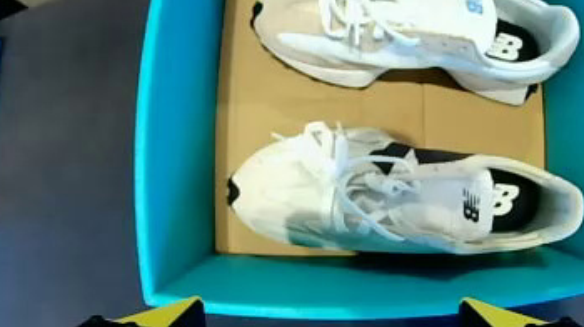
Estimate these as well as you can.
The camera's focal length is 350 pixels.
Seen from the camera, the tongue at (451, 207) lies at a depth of 24.1 cm.
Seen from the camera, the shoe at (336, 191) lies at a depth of 25.3 cm.
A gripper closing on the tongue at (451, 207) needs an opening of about 4.2 cm.
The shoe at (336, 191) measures 7.8 cm across.
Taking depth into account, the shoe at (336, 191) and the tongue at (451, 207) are 8.4 cm apart.
